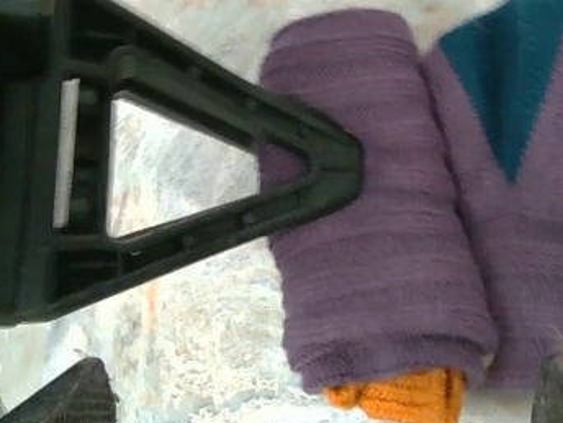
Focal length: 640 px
The point at (499, 204) to the point at (544, 153), how far? In cm, please.
1.6cm.
Quick one: depth of the point at (499, 204)?
1) 46.7cm
2) 26.4cm
3) 14.9cm
3
How far into the scene is the point at (2, 313), counting from the camera?
1) 6.5cm
2) 11.4cm
3) 3.7cm
4) 20.0cm
2
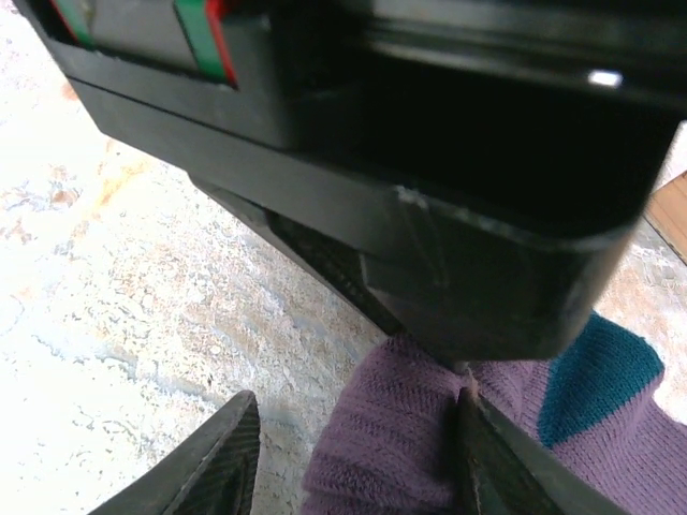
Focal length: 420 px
The point at (5, 120) to the point at (632, 251), how far?
1) 15.7cm
2) 24.4cm
2
Quick one: depth of the point at (424, 413)?
1) 17.7cm
2) 8.8cm
2
How far into the scene is the point at (5, 120), counting from the camera?
1) 3.6cm
2) 13.3cm
3) 1.9cm
4) 6.9cm
2
